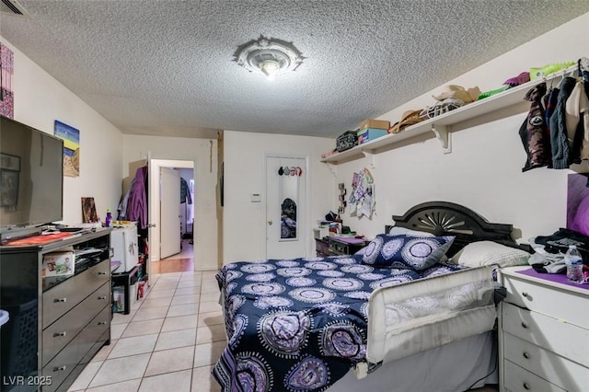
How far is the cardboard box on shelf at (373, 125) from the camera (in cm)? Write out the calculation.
Edges: (360, 124), (390, 124)
Physical span ≈ 38.3 cm
Span in pixels = 390 - 360 = 30 px
Focal length ≈ 260 px
Depth = focal length × physical span / span in pixels = 260 × 38.3 / 30 = 331.9 cm
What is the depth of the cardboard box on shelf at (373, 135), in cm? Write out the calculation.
Edges: (358, 140), (386, 129)
Physical span ≈ 37.4 cm
Span in pixels = √((386 - 358)² + (140 - 129)²) = 30 px
Depth = focal length × physical span / span in pixels = 260 × 37.4 / 30 = 324.1 cm
